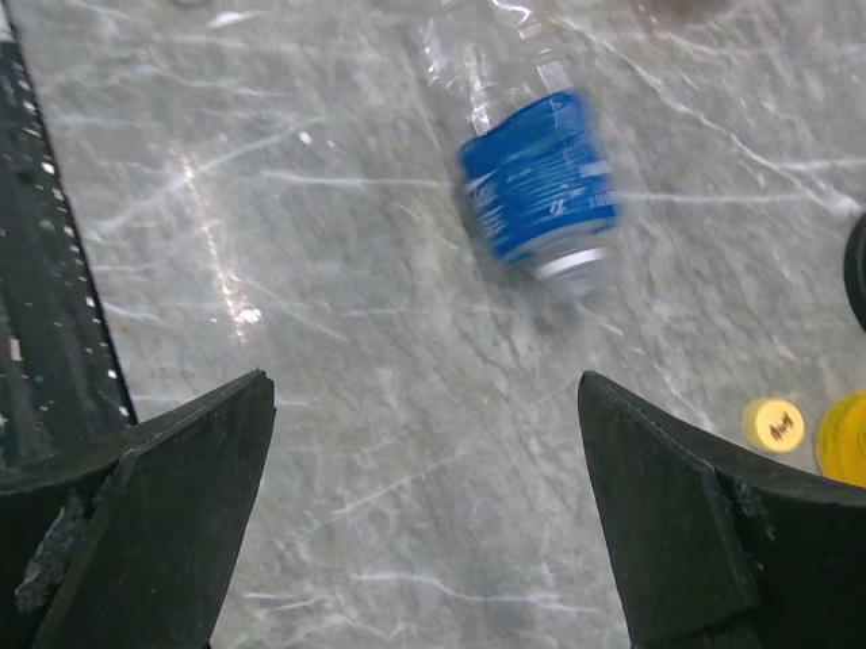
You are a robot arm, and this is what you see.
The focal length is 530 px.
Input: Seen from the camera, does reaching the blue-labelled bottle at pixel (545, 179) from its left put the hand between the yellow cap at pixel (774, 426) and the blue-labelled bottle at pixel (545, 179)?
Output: No
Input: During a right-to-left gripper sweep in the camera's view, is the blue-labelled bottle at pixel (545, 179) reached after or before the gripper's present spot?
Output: Before
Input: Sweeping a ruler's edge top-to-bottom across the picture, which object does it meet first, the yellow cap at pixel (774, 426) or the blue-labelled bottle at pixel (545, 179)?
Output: The blue-labelled bottle
